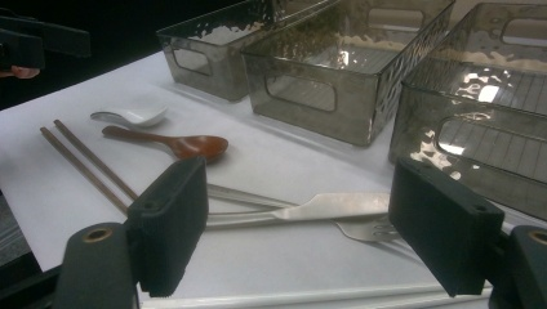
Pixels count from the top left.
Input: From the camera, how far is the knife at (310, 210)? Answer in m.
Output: 0.213 meters
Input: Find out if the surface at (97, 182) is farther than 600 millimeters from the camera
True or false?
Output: False
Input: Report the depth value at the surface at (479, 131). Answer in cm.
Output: 18.3 centimeters
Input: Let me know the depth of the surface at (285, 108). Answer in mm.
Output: 307 millimeters
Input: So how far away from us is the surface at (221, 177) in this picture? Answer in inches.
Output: 10.4 inches
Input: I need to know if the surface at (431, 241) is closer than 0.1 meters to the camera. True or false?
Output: True
